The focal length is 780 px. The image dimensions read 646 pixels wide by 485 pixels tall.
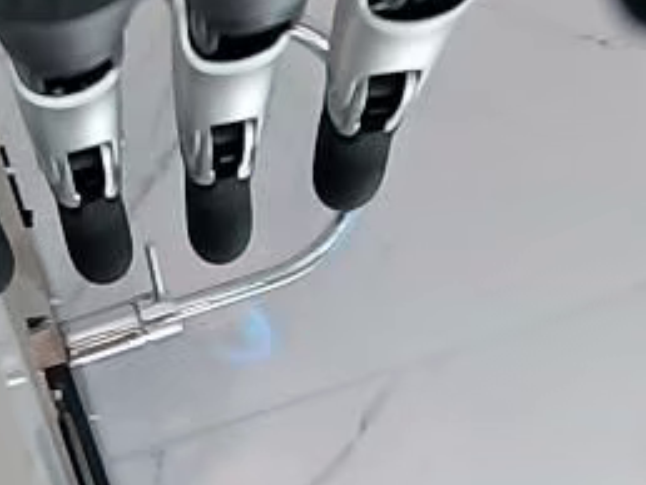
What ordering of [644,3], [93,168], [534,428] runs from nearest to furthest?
[644,3] < [93,168] < [534,428]

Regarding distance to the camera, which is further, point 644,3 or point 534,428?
point 534,428

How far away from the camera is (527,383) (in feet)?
2.788

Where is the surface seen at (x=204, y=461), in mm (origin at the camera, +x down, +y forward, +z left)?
(220, 775, 116)

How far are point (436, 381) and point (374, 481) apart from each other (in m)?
0.121

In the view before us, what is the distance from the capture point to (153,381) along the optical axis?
0.765 m

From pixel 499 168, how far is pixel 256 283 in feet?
0.849

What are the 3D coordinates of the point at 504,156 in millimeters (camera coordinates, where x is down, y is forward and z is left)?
(-76, 850, -170)

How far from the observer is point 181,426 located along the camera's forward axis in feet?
2.528

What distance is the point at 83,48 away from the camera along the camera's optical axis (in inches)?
3.95

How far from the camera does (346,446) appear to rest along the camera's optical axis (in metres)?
0.811

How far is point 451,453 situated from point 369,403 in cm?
10.3

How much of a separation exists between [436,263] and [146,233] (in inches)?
11.44

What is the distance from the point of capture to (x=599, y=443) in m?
0.862

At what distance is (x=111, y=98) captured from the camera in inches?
5.01

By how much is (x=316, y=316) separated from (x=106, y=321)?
9.39 inches

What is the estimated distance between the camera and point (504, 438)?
84.4 cm

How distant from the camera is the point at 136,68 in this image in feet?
2.518

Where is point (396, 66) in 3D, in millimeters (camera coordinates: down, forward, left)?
(-25, 129, -10)

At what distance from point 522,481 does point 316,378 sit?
24.3cm

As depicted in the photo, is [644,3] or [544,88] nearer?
[644,3]

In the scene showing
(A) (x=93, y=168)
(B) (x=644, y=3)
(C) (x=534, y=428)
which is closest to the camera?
(B) (x=644, y=3)
